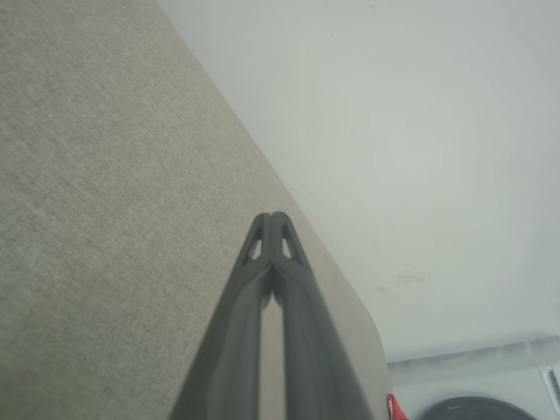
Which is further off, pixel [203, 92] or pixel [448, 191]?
Pixel [448, 191] is more distant.
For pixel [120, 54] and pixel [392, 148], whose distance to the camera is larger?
Pixel [392, 148] is farther.
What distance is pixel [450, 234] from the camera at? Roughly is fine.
The depth is 75 centimetres.
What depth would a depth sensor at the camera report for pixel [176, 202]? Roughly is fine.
Its depth is about 23 centimetres.
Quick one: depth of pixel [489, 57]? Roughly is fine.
About 49 centimetres from the camera.
